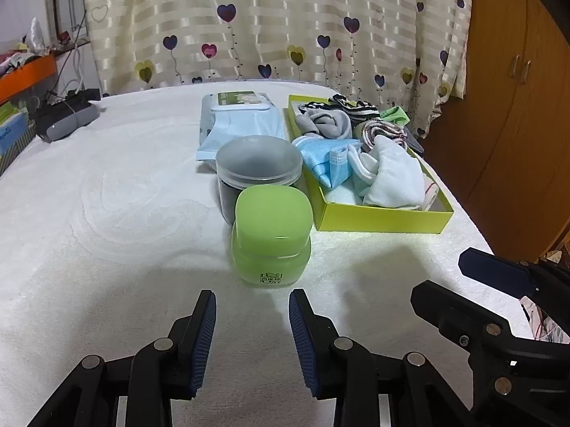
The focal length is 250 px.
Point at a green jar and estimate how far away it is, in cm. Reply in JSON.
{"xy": [271, 238], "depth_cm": 14.0}
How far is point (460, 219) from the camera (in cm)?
23.5
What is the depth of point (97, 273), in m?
0.18
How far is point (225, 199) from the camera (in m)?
0.20
